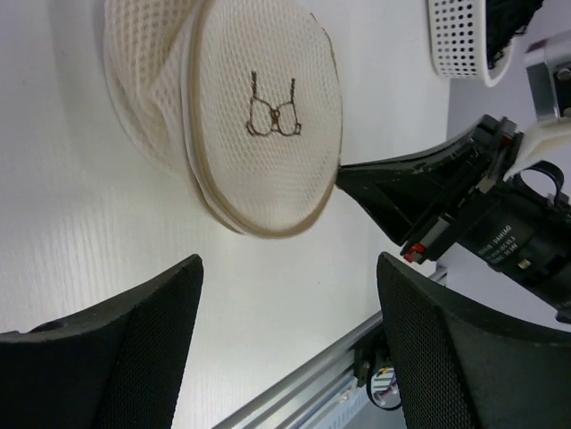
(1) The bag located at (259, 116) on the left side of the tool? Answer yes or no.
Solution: yes
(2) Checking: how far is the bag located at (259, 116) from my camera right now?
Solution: 210mm
